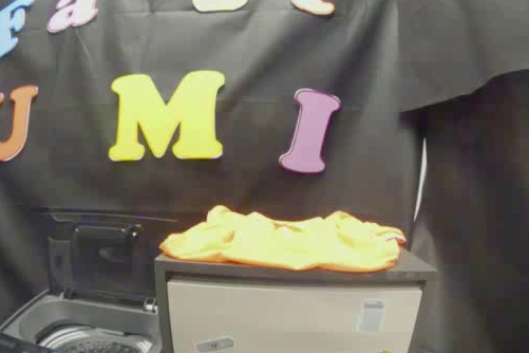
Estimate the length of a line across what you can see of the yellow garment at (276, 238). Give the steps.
Real size ≈ 34.2 cm
Edge pixels: (173, 234), (399, 244)
Size in the image = √((399 - 173)² + (244 - 234)²) = 226 px
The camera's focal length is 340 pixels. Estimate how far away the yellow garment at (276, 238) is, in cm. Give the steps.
Distance from the camera = focal length × real size / size in the image = 340 × 34.2 / 226 = 51.5 cm
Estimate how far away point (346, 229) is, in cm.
53.5
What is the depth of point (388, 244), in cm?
49.4
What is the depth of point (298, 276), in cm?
41.8
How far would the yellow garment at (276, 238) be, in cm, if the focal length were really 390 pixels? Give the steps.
Distance from the camera = focal length × real size / size in the image = 390 × 34.2 / 226 = 59.0 cm
